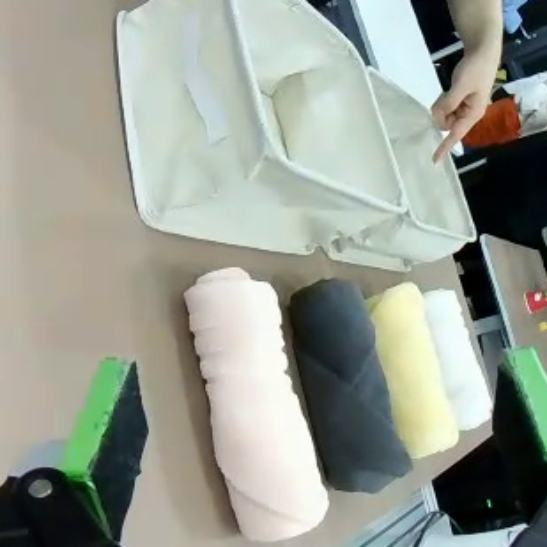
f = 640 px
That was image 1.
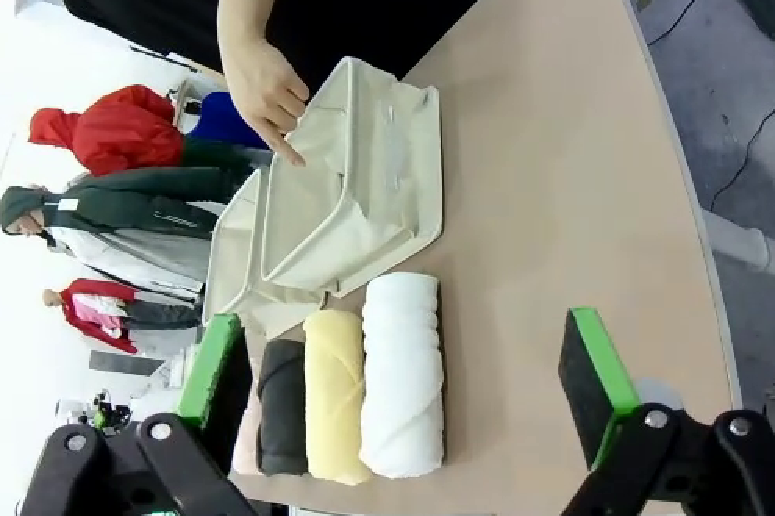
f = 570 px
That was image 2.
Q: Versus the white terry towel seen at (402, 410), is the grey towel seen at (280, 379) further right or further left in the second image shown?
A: left
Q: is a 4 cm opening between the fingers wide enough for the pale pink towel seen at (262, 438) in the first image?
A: no
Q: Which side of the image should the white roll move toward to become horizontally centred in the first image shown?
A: left
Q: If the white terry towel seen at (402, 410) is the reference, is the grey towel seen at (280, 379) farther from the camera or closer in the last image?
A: farther
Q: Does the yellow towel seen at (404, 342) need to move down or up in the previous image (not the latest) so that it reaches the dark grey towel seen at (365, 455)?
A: down
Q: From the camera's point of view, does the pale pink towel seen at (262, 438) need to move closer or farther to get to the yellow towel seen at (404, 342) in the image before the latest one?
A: farther
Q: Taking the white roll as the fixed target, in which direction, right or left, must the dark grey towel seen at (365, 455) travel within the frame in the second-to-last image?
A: right
